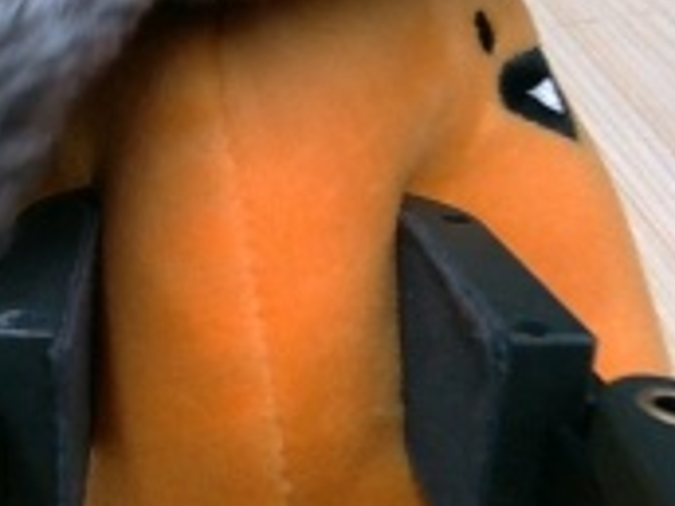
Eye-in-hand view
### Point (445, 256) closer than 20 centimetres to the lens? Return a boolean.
true

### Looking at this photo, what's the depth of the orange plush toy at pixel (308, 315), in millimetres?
87 millimetres

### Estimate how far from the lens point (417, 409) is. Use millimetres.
90 millimetres

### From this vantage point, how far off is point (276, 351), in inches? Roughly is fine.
3 inches

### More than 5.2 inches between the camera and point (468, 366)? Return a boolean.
false

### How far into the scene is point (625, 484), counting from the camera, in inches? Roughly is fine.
3 inches

